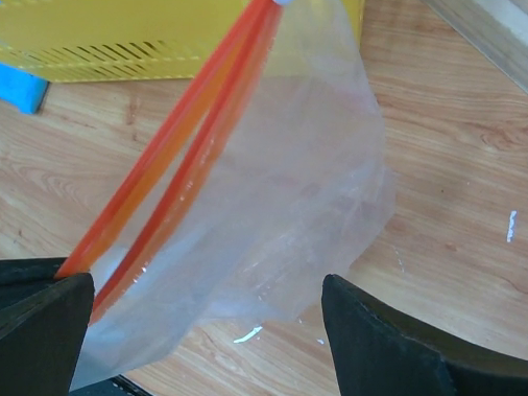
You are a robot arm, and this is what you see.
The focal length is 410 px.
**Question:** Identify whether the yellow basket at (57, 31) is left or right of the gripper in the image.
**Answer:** left

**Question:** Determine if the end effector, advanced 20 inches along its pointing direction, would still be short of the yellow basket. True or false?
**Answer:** false

